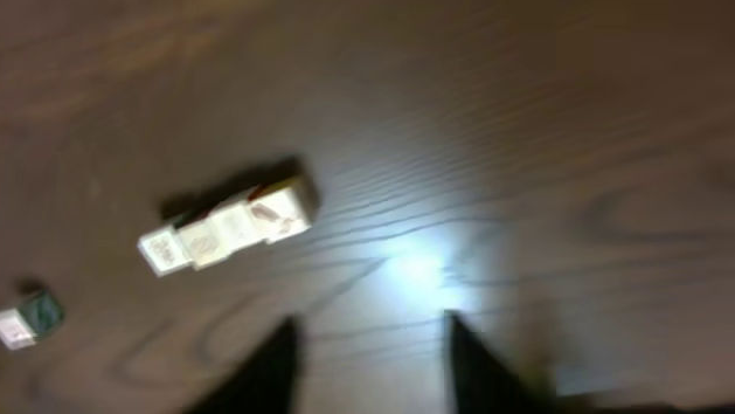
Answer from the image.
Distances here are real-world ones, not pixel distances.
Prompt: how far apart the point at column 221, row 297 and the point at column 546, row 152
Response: I'd say 26.4cm.

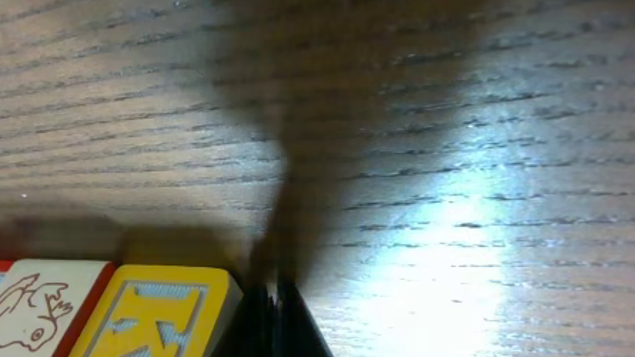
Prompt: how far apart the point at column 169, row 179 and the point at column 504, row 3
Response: I'd say 5.6cm.

